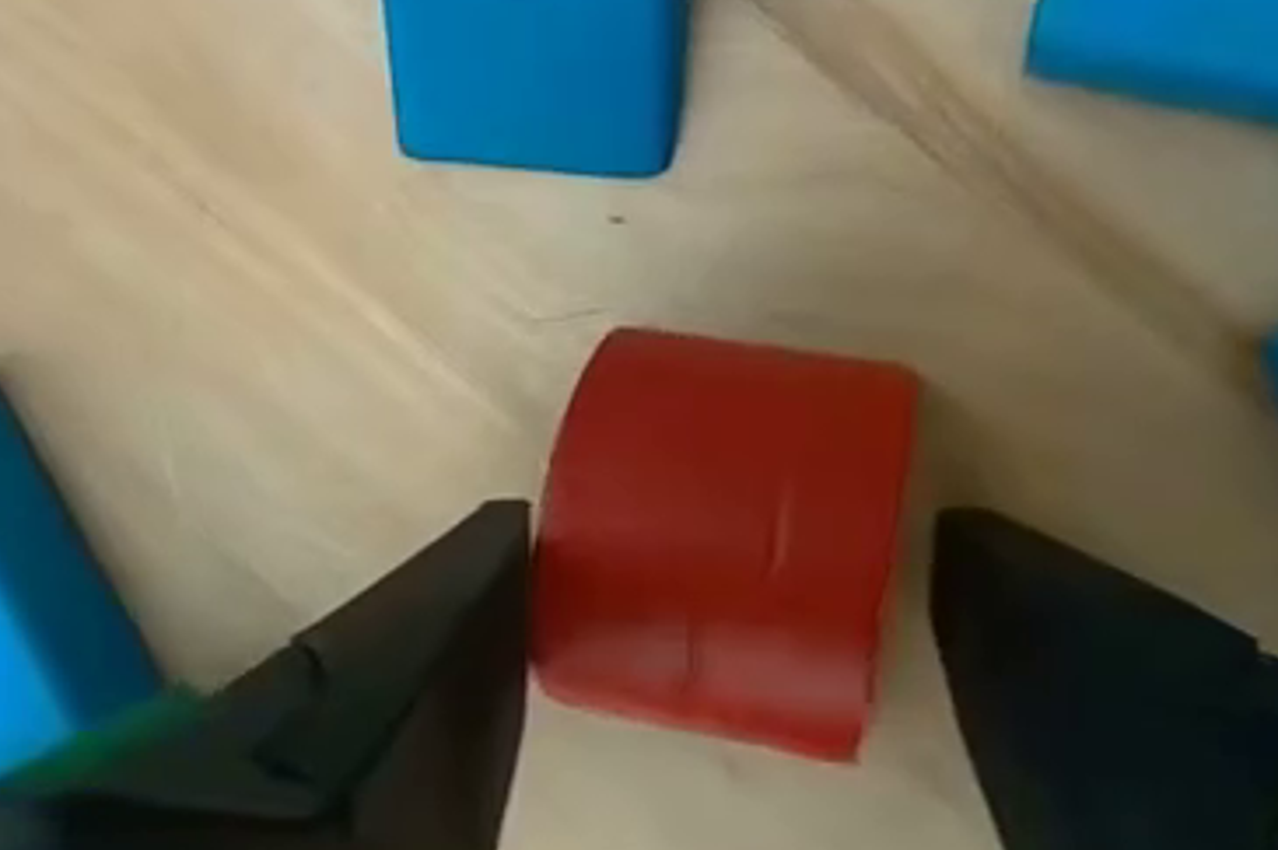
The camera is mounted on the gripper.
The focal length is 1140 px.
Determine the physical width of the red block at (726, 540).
Somewhere near 3.0 centimetres.
